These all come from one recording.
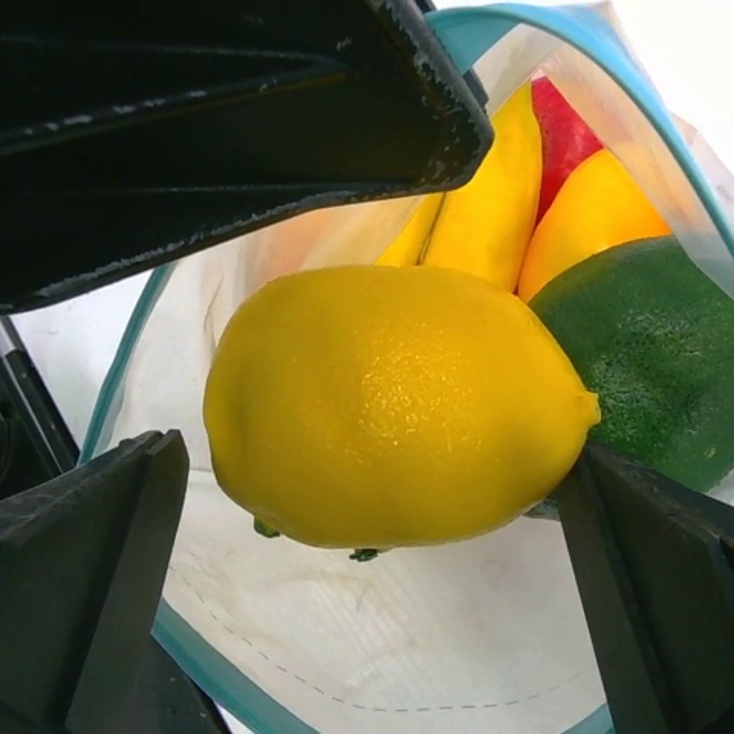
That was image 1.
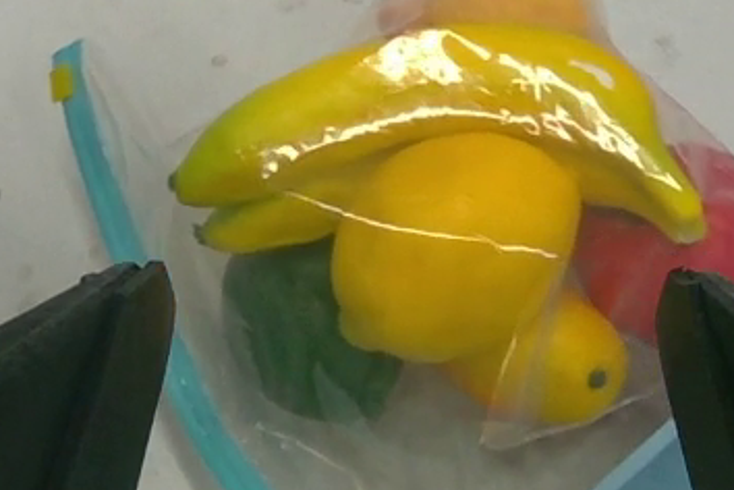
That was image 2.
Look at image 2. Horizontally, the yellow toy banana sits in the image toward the right.
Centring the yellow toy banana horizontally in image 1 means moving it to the left.
